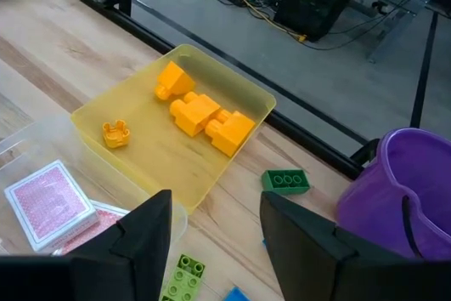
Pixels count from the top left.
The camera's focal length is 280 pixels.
How far should I advance the hand so its fingertips are level with the green brick seen at (286, 182)? Answer in a sentence.
The green brick seen at (286, 182) lies ahead of the gripper tips, along the gripper axis, by 0.265 metres.
Which is nearer the gripper: the yellow tray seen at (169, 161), or the purple bucket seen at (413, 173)? Answer in a sentence.
Of the yellow tray and the purple bucket, the fingers are closer to the yellow tray.
Could you work out how far sideways the hand must move to line up with the green brick seen at (286, 182)? Answer in a sentence.
The horizontal offset in the image from the tool tip to the green brick seen at (286, 182) is 0.127 metres to the right.
